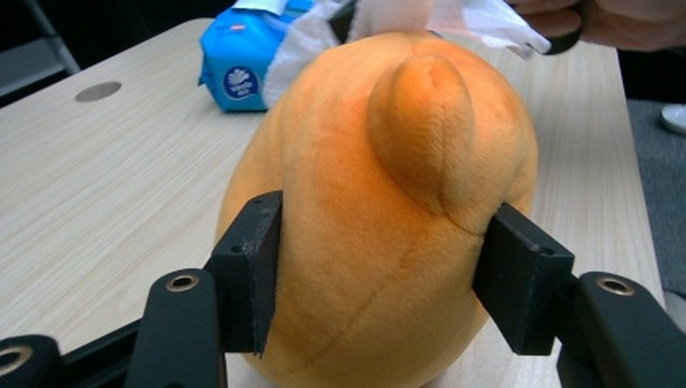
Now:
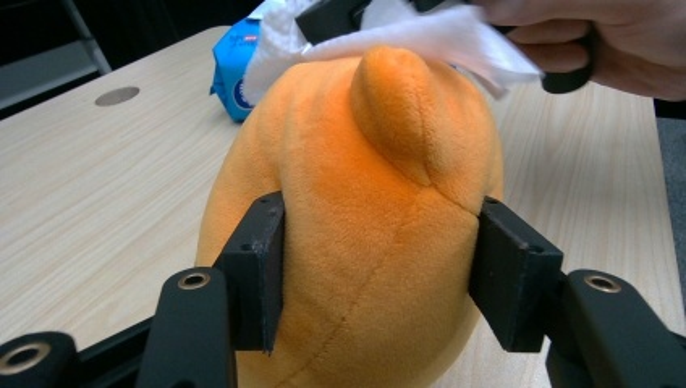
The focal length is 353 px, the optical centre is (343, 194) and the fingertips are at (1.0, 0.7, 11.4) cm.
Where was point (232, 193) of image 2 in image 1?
[250, 182]
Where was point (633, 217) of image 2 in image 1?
[608, 179]
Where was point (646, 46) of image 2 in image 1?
[631, 6]
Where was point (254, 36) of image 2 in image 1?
[242, 25]
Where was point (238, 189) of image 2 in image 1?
[256, 180]
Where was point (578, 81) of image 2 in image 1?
[569, 43]
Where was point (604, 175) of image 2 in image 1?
[582, 137]
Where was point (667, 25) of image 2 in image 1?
out of view
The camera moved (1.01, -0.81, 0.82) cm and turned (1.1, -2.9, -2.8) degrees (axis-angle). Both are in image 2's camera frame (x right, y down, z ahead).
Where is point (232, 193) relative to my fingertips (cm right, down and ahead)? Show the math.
In image 1: (250, 182)
Lens distortion: small
Without the rotation = (250, 182) rotated by (-1.1, 2.9, 2.8) degrees = (269, 185)
Shift in x = 269 − 232 = 37 px
Pixels from centre = 269 − 343 = -74 px
Depth = (focal length × move right − pixels from centre × move ahead) / shift = (353 × 1.01 − (-74) × 0.82) / 37 = (356.53 − (-60.68)) / 37 = 417.21 / 37 = 11.3 cm
Right of the camera = (x − centre x) × depth / focal length = (232 − 343) × 11.3 / 353 = -3.6 cm
Down from the camera = (y − centre y) × depth / focal length = (193 − 194) × 11.3 / 353 = 0.0 cm
Offset = (right, down, depth) − fingertips = (-3.6, 0.0, 11.3) − (1.0, 0.7, 11.4) = (-4.6, -0.7, -0.1) cm
Between the fingers? maybe
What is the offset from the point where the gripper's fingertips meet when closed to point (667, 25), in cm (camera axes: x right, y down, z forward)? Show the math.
In image 1: out of view, so can't triangulate
Depth ≈ 13.8 cm
Right of the camera ≈ 12.8 cm
Down from the camera ≈ -6.7 cm
Offset = (right, down, depth) − fingertips = (12.8, -6.7, 13.8) − (1.0, 0.7, 11.4) = (11.8, -7.4, 2.4) cm
Between the fingers? no
